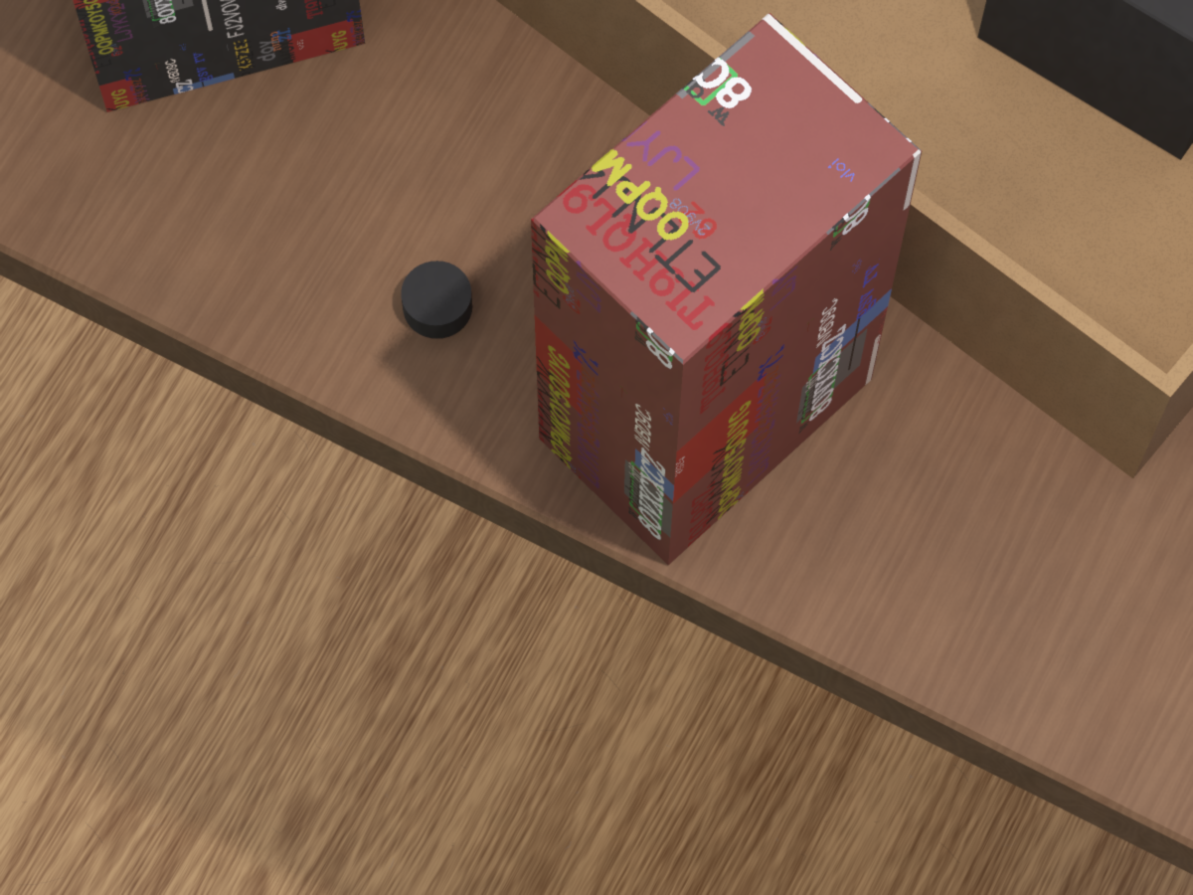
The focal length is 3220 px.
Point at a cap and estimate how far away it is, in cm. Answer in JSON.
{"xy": [436, 299], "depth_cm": 110.4}
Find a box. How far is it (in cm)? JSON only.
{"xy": [717, 284], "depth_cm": 92.5}
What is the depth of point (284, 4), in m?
1.11
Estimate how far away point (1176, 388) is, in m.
1.03
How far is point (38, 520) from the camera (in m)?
1.90
